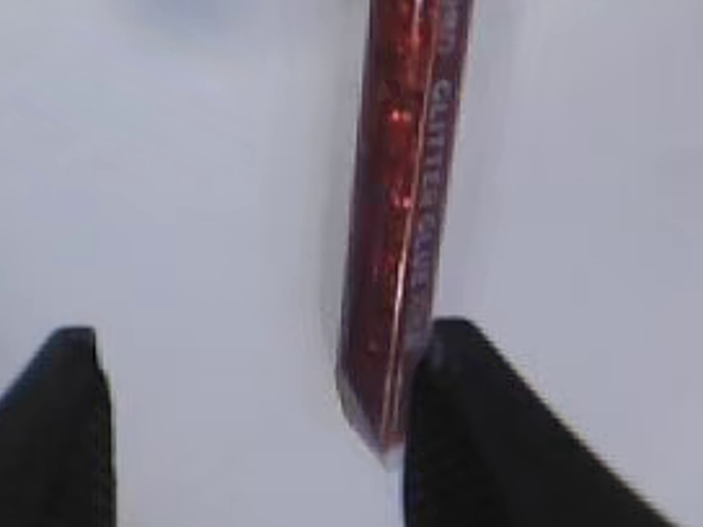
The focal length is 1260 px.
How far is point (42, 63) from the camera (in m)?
0.206
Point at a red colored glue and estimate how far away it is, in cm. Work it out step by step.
Location: (414, 37)
Endpoints: (370, 18), (468, 29)
Size in pixels = √((468 − 370)² + (29 − 18)²) = 99 px
True size ≈ 1.4 cm
Depth = focal length × true size ÷ size in pixels = 1260 × 1.4 ÷ 99 = 17.8 cm
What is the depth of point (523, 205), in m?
0.204
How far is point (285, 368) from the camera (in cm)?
22.5
